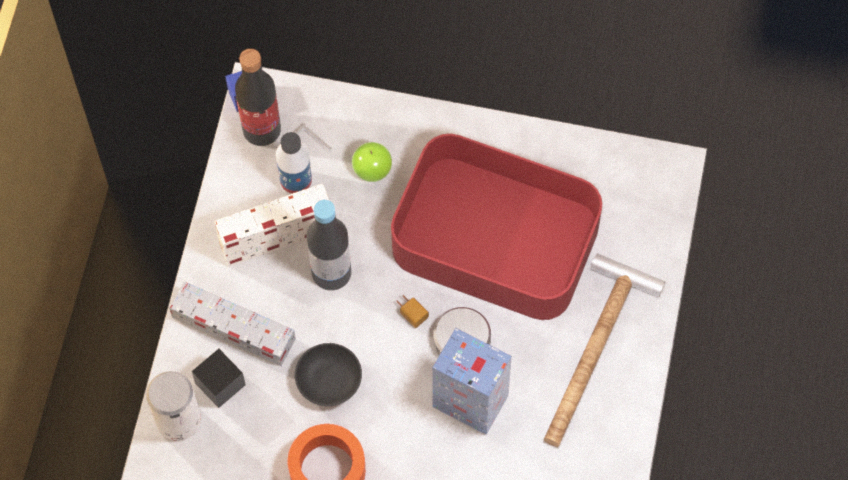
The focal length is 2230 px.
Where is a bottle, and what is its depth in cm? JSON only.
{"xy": [257, 101], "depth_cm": 330.4}
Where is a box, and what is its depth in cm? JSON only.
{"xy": [471, 380], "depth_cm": 310.3}
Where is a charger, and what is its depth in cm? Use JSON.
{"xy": [413, 312], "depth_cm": 329.7}
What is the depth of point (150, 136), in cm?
412.6
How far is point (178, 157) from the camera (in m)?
4.109
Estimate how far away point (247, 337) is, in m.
3.269
